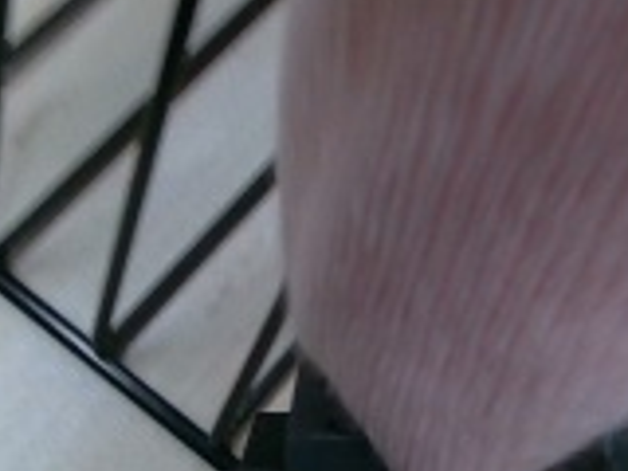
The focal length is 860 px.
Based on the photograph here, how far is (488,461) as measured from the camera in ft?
0.259

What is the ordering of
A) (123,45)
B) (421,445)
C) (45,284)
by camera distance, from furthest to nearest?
1. (123,45)
2. (45,284)
3. (421,445)

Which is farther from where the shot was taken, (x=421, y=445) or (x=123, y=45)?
(x=123, y=45)

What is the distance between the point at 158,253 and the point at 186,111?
1.43 inches

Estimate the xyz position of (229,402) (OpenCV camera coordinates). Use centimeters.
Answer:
(-1.8, 3.6, 18.3)

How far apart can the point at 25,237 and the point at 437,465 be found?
140 mm

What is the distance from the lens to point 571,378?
71 millimetres

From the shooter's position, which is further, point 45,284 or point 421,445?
point 45,284

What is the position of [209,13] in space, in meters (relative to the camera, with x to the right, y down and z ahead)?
(-0.025, -0.055, 0.221)

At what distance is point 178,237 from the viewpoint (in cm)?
19.8

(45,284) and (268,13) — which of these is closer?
(45,284)

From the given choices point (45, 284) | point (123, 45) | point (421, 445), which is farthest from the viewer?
point (123, 45)

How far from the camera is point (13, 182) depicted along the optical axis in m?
0.202

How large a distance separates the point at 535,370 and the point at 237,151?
143mm

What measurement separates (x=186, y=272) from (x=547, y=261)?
5.35 inches

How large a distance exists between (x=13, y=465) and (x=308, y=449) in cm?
11.7

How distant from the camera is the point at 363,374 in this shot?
3.23 inches

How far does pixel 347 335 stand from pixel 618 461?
2.8 cm

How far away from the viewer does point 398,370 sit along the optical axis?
0.259 ft

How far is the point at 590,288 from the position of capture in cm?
6.6

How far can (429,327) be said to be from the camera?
0.075m

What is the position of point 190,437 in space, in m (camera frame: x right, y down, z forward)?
(-0.026, 0.043, 0.179)

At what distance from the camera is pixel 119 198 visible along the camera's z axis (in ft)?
0.660
